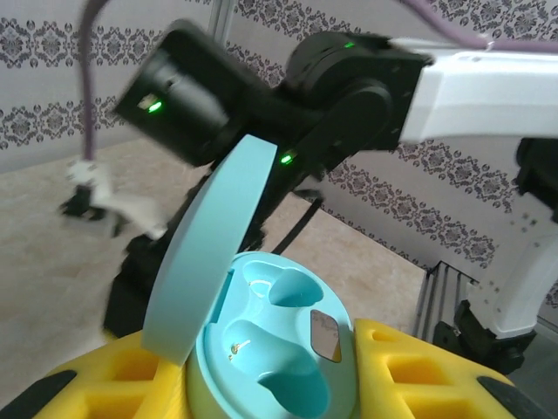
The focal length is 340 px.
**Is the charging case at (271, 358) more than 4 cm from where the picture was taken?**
yes

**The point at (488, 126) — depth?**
23.1 cm

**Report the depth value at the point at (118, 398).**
6.1 cm

